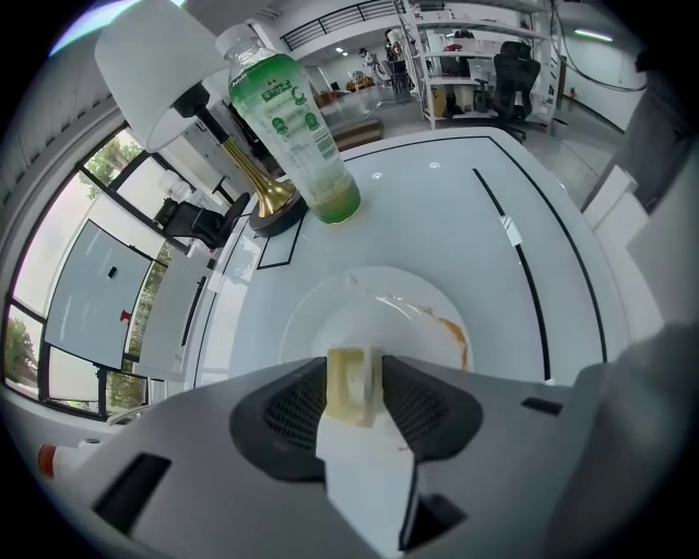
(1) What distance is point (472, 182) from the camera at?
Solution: 0.155 metres
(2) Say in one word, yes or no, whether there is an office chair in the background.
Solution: Yes
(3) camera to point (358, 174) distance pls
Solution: 0.239 metres
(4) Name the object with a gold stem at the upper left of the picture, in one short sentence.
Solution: It is a table lamp with a white shade.
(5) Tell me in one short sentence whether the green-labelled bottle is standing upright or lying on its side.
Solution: The bottle is standing upright.
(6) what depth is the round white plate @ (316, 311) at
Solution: 0.147 metres
